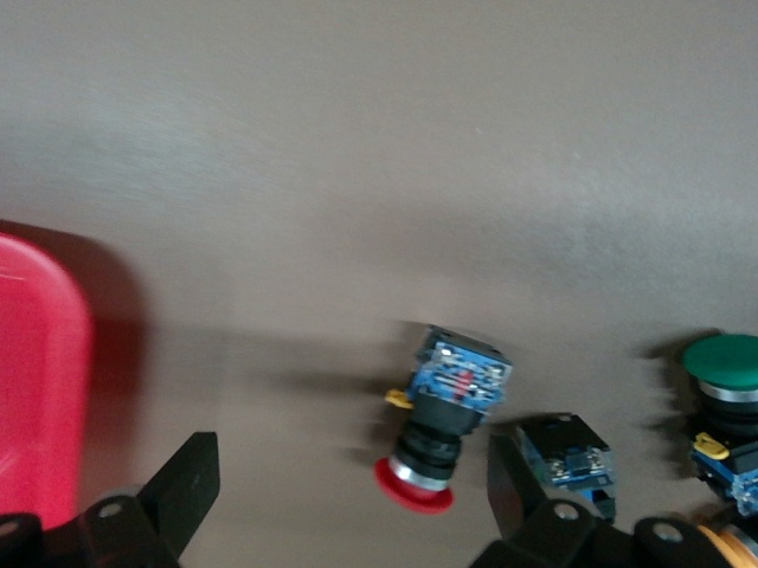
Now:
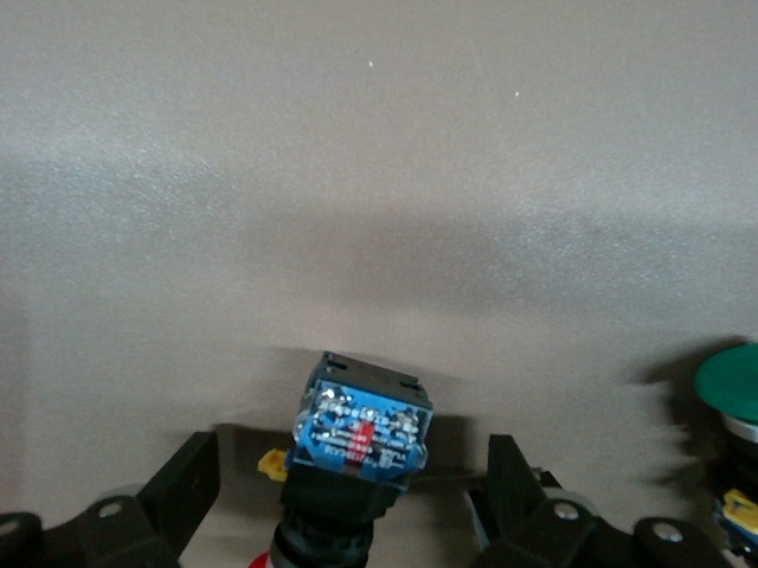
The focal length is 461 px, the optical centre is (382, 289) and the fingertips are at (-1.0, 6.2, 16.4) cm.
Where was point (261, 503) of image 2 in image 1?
[380, 427]
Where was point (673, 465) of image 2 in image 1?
[662, 416]
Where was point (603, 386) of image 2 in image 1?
[619, 358]
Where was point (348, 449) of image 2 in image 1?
[456, 387]
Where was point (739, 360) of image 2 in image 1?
[715, 345]
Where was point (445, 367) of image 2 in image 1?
[512, 339]
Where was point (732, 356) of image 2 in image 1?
[711, 342]
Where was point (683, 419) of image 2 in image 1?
[673, 384]
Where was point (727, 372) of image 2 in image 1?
[706, 352]
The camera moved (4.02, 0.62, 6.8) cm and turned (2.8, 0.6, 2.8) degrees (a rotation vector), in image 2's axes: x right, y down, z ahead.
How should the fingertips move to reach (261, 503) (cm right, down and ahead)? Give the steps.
Match in image 1: (380, 427)
Lens distortion: small
Corrected for the turn = (380, 427) rotated by (-2.8, -0.6, -2.8) degrees = (383, 452)
Disparity in x = 383 - 261 = 122 px
Pixels from centre = 383 - 382 = 1 px
Depth = (focal length * move right - pixels from centre * move ahead) / disparity = (461 * 4.02 - 1 * 6.8) / 122 = (1853.22 - 6.8) / 122 = 1846.42 / 122 = 15.1 cm
Right of the camera = (x - centre x) * depth / focal length = (261 - 382) * 15.1 / 461 = -4.0 cm
Down from the camera = (y - centre y) * depth / focal length = (503 - 289) * 15.1 / 461 = 7.0 cm
From the fingertips = (right, down, depth) - fingertips = (-4.0, 7.0, 15.1) - (-1.0, 6.2, 16.4) = (-3.0, 0.8, -1.3) cm
Between the fingers? maybe
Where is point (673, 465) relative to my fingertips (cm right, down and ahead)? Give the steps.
Match in image 1: (662, 416)
Lens distortion: small
Corrected for the turn = (662, 416) rotated by (-2.8, -0.6, -2.8) degrees = (666, 426)
Disparity in y = 426 - 465 = -39 px
Pixels from centre = 426 - 289 = 137 px
Depth = (focal length * move down - pixels from centre * move ahead) / disparity = (461 * 0.62 - 137 * 6.8) / (-39) = (285.82 - 931.6) / (-39) = -645.78 / (-39) = 16.6 cm
Right of the camera ~ 10.6 cm
Down from the camera ~ 6.5 cm
From the fingertips = (right, down, depth) - fingertips = (10.6, 6.5, 16.6) - (-1.0, 6.2, 16.4) = (11.6, 0.3, 0.2) cm
Between the fingers? no
